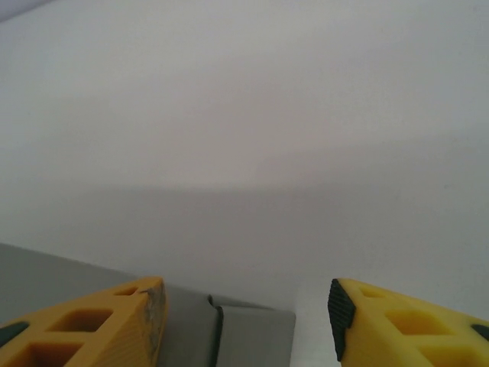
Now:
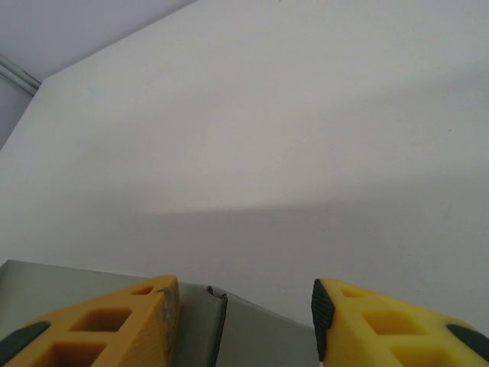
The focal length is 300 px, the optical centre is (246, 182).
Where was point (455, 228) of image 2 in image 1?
[404, 214]
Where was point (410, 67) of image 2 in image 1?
[373, 59]
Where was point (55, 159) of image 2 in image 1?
[0, 132]
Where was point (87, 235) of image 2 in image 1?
[48, 216]
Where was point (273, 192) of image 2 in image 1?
[243, 176]
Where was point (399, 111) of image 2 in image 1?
[362, 102]
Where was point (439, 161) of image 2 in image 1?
[394, 152]
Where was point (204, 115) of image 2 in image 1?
[170, 92]
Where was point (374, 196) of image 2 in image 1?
[336, 182]
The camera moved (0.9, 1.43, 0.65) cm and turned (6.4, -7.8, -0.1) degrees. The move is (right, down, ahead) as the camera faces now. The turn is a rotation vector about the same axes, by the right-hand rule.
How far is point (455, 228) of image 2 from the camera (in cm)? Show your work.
In image 1: (404, 214)
Lens distortion: small
With the camera's turn undone = (404, 214) rotated by (-6.4, 7.8, 0.1) degrees = (464, 253)
Shift in y = 253 − 228 = 25 px
Pixels from centre = 253 − 182 = 71 px
Depth = (focal length × move down − pixels from centre × move ahead) / shift = (300 × 1.43 − 71 × 0.65) / 25 = (429 − 46.15) / 25 = 382.85 / 25 = 15.3 cm
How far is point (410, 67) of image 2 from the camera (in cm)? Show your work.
In image 1: (373, 59)
Lens distortion: small
With the camera's turn undone = (373, 59) rotated by (-6.4, 7.8, 0.1) degrees = (418, 90)
Shift in y = 90 − 67 = 23 px
Pixels from centre = 90 − 182 = -92 px
Depth = (focal length × move down − pixels from centre × move ahead) / shift = (300 × 1.43 − (-92) × 0.65) / 23 = (429 − (-59.8)) / 23 = 488.8 / 23 = 21.3 cm
